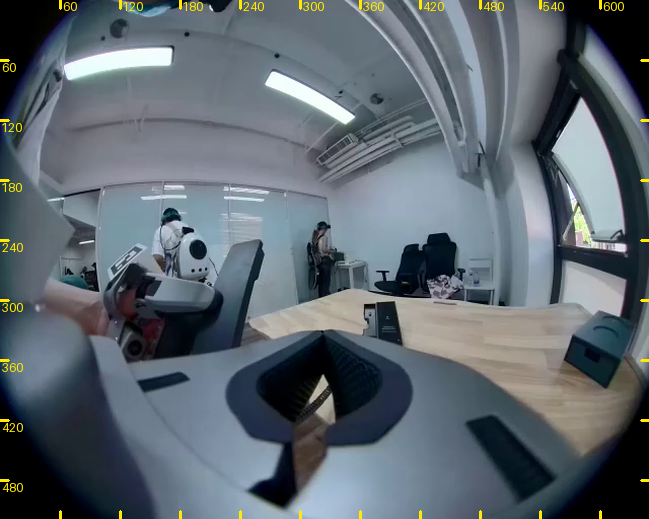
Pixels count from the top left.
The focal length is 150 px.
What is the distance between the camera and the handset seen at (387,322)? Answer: 0.44 metres
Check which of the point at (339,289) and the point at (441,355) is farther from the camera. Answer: The point at (339,289)
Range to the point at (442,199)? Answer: 1.98 metres
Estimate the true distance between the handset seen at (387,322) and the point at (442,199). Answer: 2.51 metres
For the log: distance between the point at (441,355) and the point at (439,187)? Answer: 2.63 metres
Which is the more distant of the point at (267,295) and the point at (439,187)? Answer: The point at (267,295)
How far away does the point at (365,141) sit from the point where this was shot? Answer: 2.37 metres
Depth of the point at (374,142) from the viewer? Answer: 2.25 metres
